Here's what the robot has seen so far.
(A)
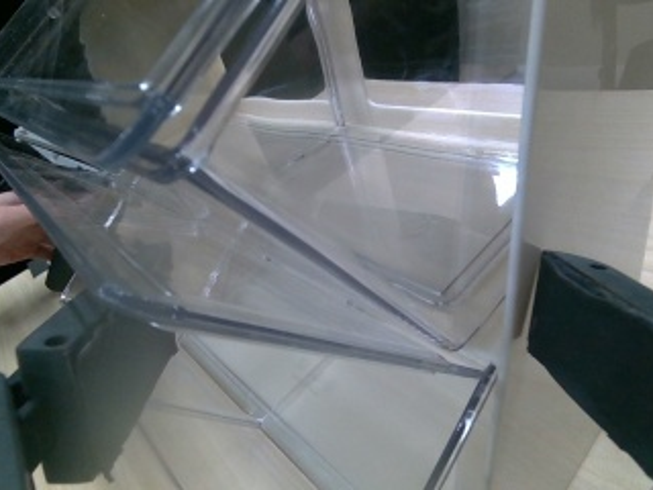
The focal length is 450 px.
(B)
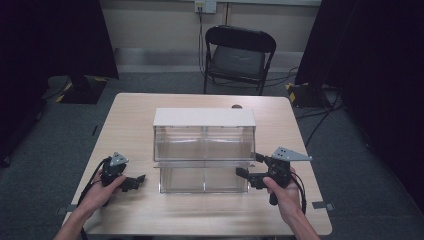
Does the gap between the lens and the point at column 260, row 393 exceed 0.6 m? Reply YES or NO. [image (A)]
NO
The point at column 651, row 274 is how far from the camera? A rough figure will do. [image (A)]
Approximately 0.27 m
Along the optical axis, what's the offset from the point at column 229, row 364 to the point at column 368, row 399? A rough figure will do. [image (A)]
Approximately -0.05 m
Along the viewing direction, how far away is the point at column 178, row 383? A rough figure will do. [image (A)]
Approximately 0.31 m
